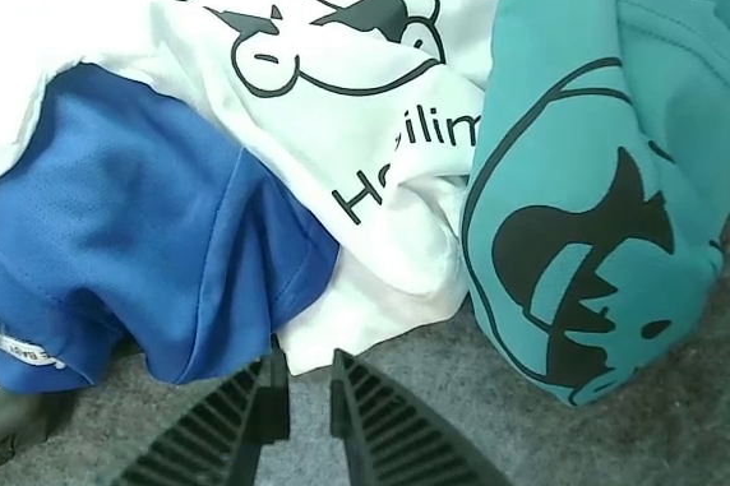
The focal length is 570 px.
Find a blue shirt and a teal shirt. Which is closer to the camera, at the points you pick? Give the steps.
Blue shirt: pixel (135, 223), depth ≈ 21.3 cm
Teal shirt: pixel (595, 208), depth ≈ 17.5 cm
Compare the depths: 17.5 < 21.3
Answer: teal shirt
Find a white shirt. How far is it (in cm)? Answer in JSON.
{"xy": [345, 73], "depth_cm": 23.3}
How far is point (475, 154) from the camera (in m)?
0.205
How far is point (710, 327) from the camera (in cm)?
24.7
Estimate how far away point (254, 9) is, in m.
0.238
